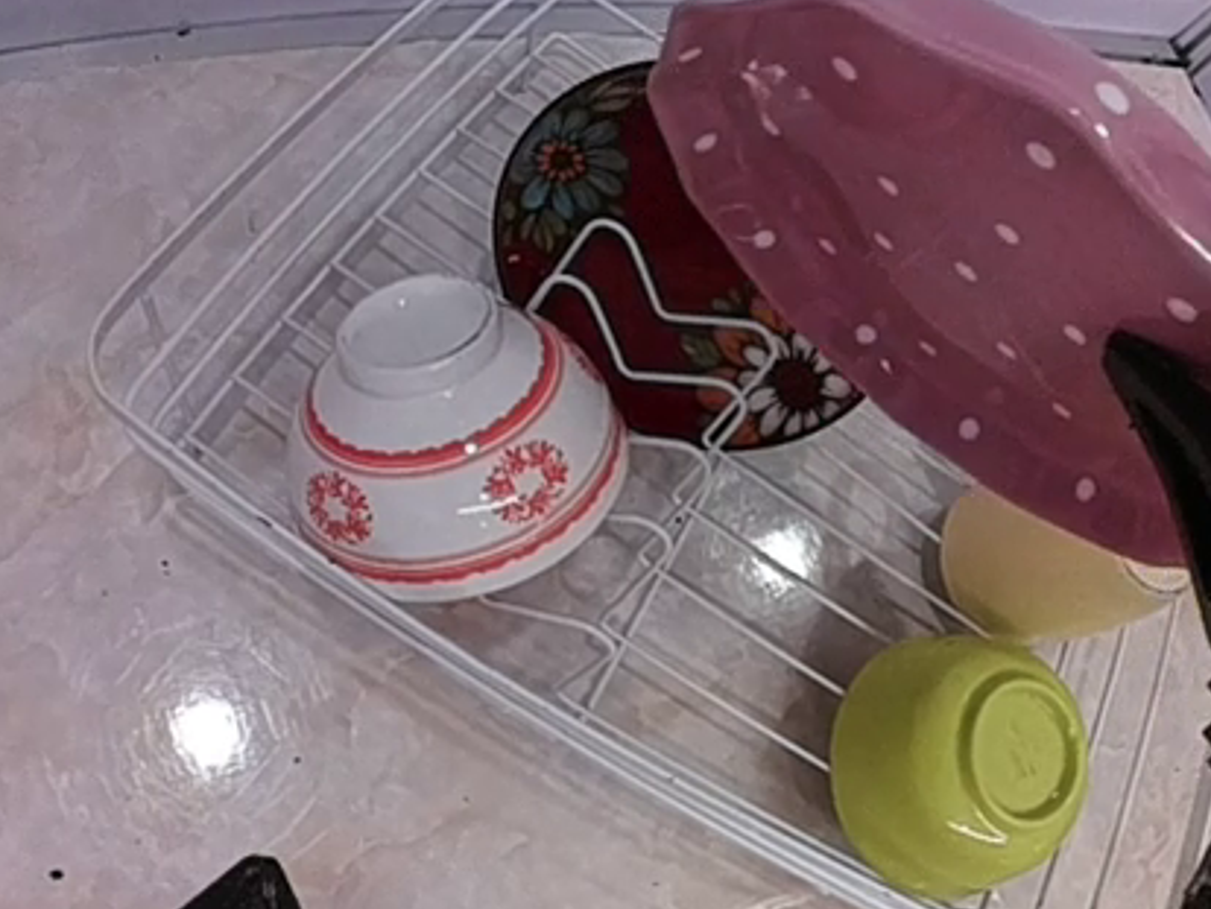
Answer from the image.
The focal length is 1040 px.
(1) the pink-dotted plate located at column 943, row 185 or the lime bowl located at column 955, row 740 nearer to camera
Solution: Going with the pink-dotted plate.
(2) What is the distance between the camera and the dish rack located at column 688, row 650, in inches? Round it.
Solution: I'd say 16 inches.
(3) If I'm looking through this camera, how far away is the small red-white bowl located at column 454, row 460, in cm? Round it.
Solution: It's 28 centimeters away.
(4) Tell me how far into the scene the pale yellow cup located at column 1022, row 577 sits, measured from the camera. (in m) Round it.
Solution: Maybe 0.40 meters.
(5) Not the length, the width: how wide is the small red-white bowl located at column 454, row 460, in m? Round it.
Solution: Probably around 0.09 meters.
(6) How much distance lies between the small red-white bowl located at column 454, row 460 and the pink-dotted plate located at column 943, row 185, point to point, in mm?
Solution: ~148 millimeters
